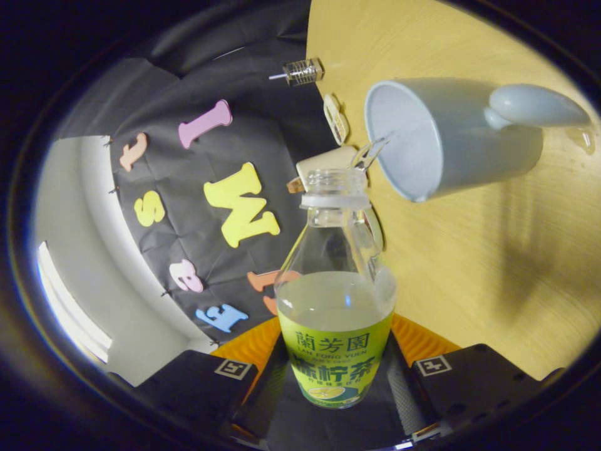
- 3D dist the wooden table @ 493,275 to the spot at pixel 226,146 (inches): 35.9
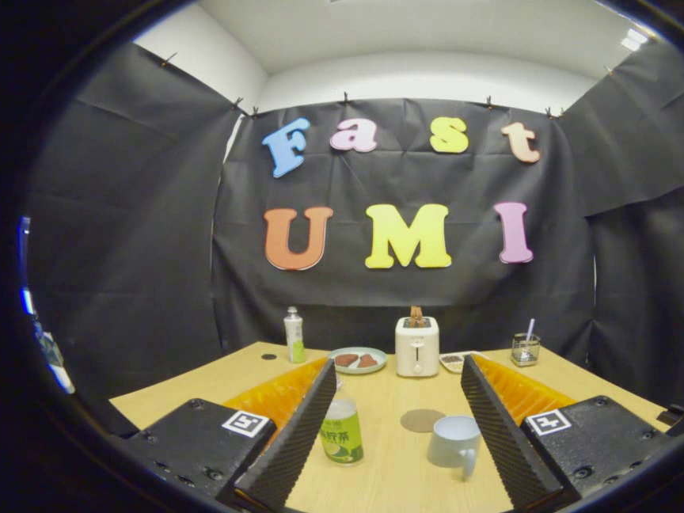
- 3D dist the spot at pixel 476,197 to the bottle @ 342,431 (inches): 41.6
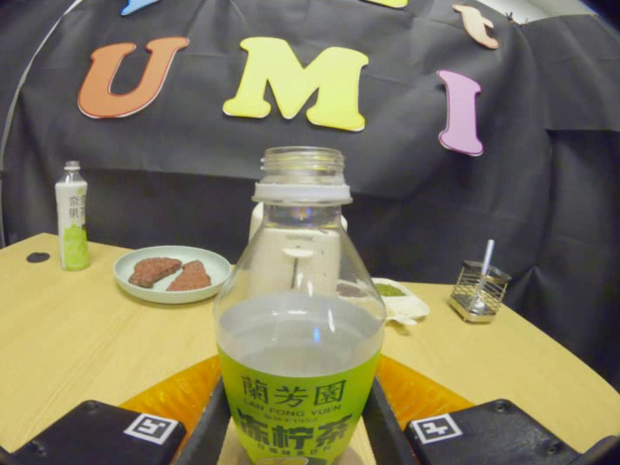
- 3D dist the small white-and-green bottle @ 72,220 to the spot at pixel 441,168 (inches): 32.0
